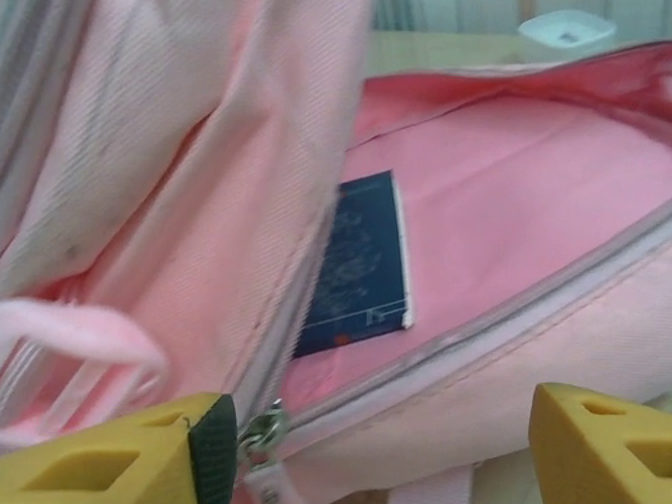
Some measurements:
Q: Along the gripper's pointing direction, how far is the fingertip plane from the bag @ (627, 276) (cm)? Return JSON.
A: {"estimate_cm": 7.8}
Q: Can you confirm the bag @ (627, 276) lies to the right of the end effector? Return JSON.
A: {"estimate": true}
